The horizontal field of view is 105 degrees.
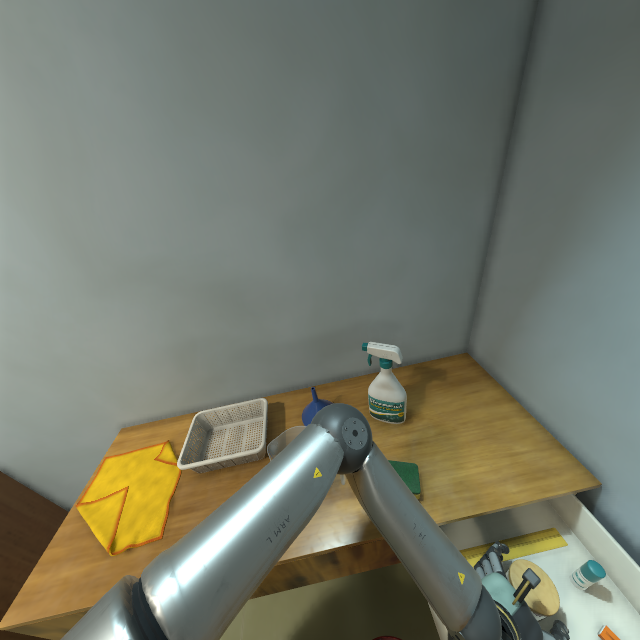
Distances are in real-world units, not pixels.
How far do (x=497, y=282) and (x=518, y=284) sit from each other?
0.07 m

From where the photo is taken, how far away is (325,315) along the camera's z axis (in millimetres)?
744

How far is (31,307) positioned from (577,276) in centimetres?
124.7

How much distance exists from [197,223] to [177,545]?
0.57 metres

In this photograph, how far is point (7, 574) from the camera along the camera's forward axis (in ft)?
2.81

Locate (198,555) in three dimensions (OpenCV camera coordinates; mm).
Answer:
(-116, 225, 234)

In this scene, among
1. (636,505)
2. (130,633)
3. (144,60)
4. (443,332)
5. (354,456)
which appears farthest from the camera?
(443,332)

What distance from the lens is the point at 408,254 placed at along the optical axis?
0.68 m

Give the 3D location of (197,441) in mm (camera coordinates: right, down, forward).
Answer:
(-369, 366, 737)

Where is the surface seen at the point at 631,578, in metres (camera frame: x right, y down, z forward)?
(0.605, 0.502, 0.475)

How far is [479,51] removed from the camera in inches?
18.92

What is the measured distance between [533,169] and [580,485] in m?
0.69

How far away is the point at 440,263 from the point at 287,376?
601mm

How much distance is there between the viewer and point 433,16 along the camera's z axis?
447 mm

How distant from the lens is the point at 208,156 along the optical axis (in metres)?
0.51

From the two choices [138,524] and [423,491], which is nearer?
[423,491]

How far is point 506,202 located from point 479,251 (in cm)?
13.3

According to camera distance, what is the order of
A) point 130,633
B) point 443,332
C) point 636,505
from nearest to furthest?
1. point 130,633
2. point 636,505
3. point 443,332

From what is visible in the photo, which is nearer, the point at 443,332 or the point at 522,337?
the point at 522,337

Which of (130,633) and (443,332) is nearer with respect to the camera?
(130,633)

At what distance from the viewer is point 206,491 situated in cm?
64.2

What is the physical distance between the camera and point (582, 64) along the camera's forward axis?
0.41 meters

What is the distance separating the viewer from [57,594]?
516 millimetres
